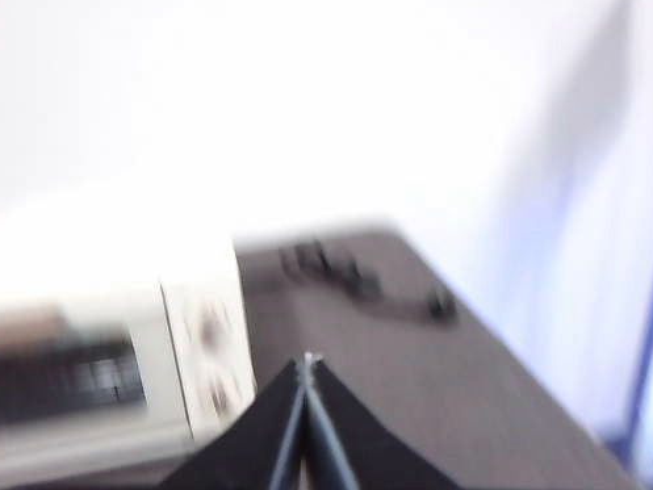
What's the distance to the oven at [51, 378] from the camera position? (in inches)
Roughly 20.1 inches
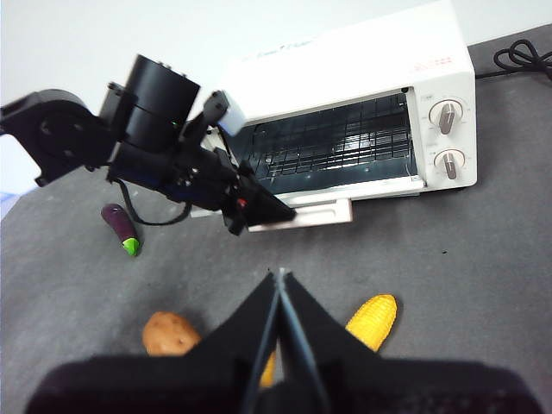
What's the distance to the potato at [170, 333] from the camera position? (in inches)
Roughly 19.7 inches
